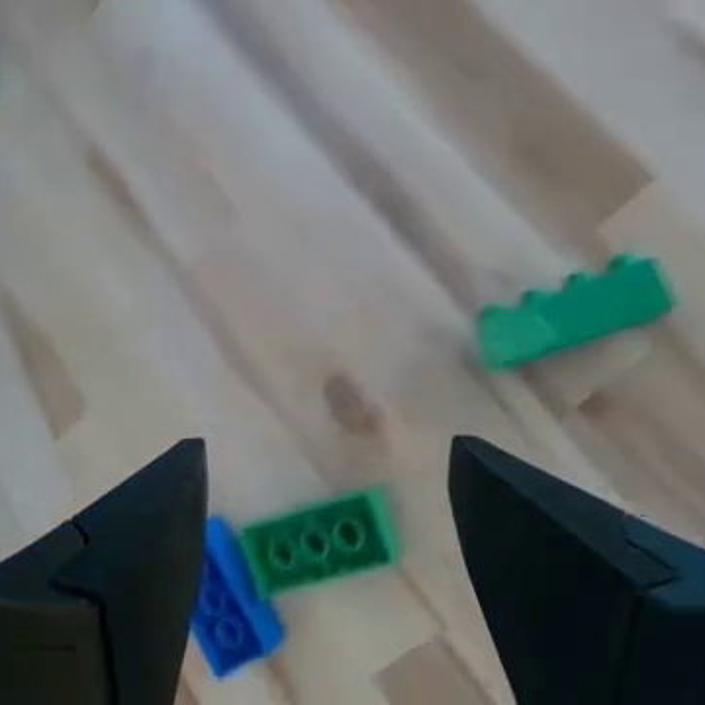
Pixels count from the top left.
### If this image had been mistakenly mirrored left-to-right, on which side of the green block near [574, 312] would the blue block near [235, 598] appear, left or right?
right

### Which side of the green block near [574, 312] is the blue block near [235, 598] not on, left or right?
right

